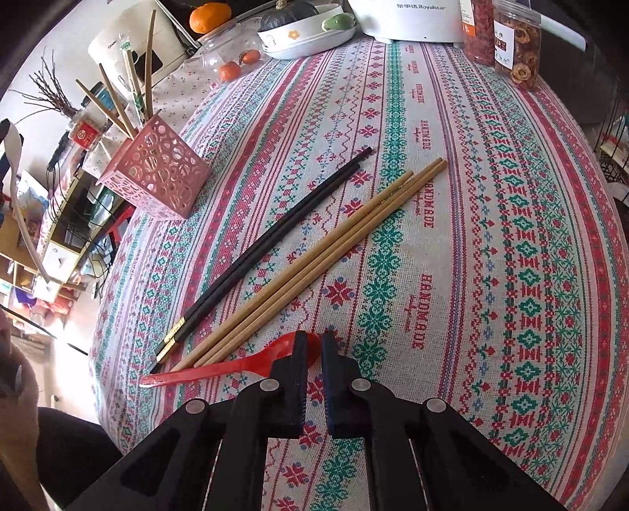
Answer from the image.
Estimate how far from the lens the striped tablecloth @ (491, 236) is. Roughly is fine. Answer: Estimated at 5 inches.
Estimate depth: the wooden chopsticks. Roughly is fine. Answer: About 6 inches.
